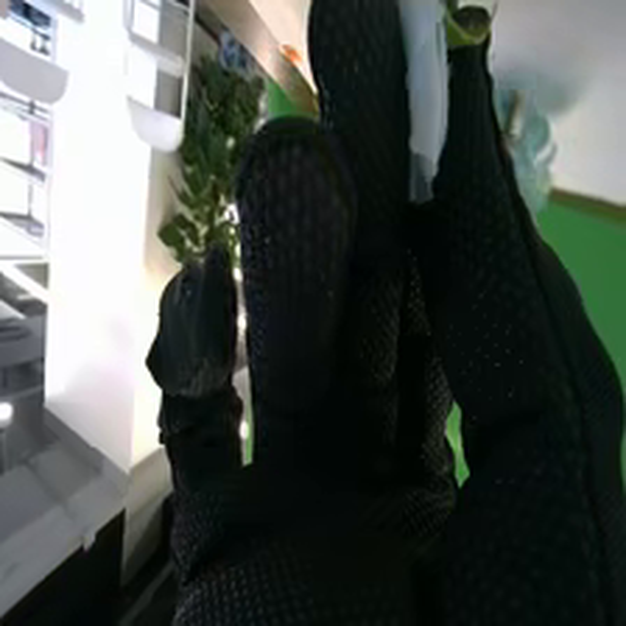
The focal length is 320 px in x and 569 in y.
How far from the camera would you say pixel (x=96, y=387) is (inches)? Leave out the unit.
113.7
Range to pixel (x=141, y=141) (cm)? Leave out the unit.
251.6
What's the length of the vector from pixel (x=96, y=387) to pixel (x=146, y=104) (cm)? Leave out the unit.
152.7
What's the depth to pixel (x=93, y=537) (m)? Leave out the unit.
2.639
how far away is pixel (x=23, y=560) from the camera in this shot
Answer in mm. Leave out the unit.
2365
